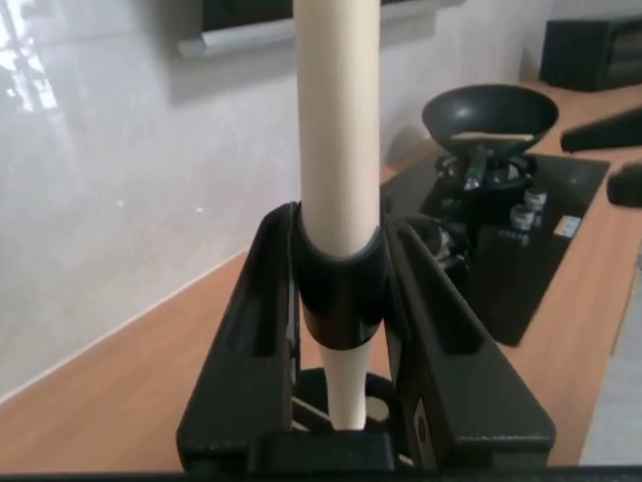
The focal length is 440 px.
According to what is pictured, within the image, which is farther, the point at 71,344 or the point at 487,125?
the point at 487,125

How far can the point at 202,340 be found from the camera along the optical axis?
611 mm

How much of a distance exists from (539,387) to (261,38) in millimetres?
535

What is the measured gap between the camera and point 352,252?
0.288 feet

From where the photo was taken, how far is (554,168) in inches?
35.88

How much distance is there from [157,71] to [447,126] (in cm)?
64.4

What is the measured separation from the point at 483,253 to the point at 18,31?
0.667 metres

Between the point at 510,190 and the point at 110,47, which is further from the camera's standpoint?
the point at 510,190

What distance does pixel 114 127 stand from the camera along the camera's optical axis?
0.584m

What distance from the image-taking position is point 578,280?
0.609m

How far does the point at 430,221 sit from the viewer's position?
75.5 centimetres

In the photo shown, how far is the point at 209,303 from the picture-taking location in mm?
695

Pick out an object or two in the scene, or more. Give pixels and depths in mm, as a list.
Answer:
- handle (337, 121): 74 mm
- dark pan (496, 114): 997 mm

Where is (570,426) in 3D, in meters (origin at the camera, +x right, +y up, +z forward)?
(0.243, -0.181, 0.430)

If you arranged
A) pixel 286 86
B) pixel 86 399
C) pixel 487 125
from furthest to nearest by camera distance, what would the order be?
pixel 487 125
pixel 286 86
pixel 86 399

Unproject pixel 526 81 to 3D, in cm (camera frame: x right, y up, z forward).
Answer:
(73.2, 57.1, 159.2)

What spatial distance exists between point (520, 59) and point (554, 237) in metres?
1.102

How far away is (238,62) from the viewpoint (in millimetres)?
728
